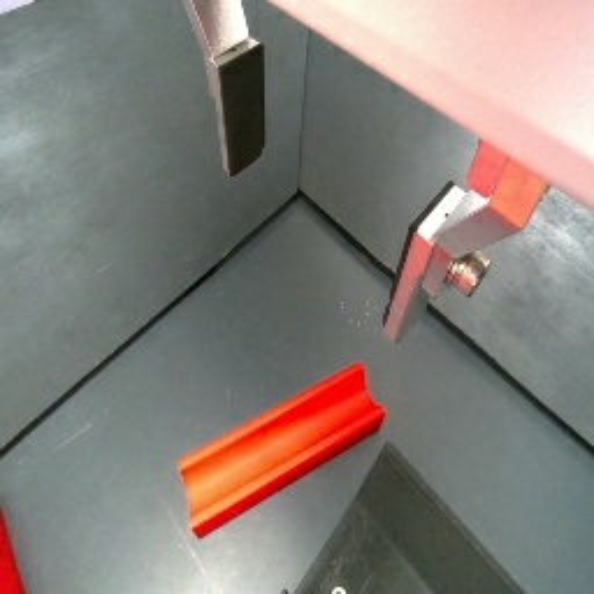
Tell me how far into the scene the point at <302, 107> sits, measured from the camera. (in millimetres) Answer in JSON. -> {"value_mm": 406}
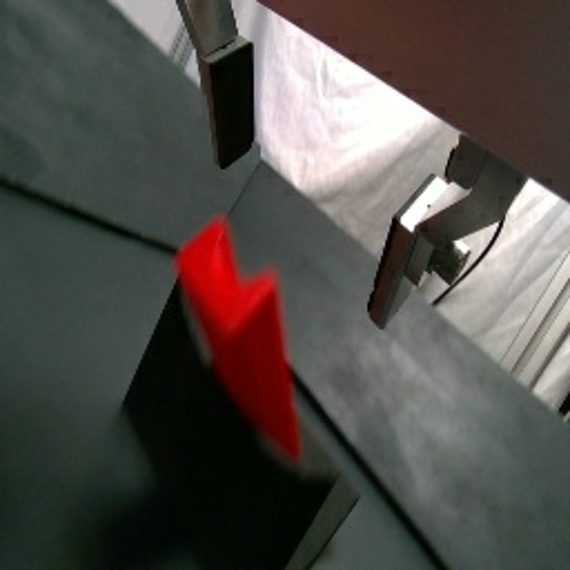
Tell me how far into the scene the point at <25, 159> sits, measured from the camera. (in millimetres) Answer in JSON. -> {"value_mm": 318}
